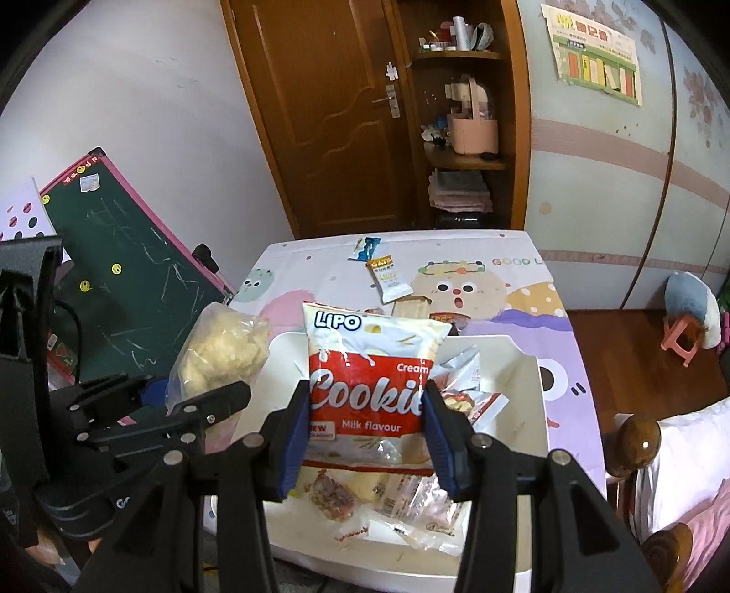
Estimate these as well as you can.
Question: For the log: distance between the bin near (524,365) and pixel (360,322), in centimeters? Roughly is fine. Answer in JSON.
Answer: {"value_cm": 25}

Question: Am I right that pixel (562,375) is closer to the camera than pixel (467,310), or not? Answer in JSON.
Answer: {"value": true}

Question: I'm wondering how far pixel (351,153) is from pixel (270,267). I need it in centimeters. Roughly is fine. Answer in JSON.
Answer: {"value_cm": 110}

